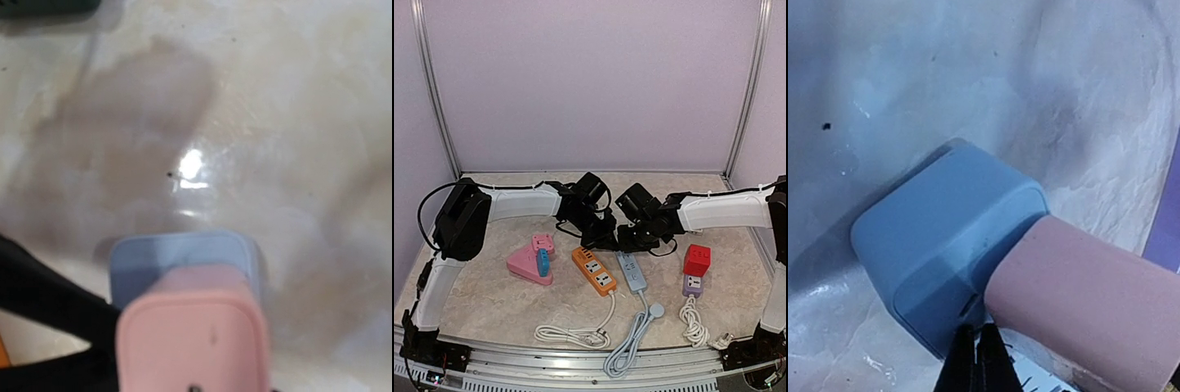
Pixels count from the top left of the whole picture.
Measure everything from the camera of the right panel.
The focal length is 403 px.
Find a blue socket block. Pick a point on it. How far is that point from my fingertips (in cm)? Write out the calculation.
Where the fingertips would meet: pixel (974, 339), depth ≈ 9.4 cm
Blue socket block: pixel (935, 236), depth ≈ 8.1 cm
Ahead = object depth - fingertip depth = 8.1 - 9.4 = -1.3 cm
Right of the fingertips ≈ -0.8 cm
Down from the fingertips ≈ -3.1 cm
Straight-line distance = √(ahead² + right² + down²) = √((-1.3)² + (-0.8)² + (-3.1)²) = 3.5 cm
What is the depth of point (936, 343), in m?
0.083
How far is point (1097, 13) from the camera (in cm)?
13.7
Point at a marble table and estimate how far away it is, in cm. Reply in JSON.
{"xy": [833, 37], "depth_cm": 7.8}
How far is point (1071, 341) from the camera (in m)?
0.068
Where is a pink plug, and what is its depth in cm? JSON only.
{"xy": [1099, 310], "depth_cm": 6.8}
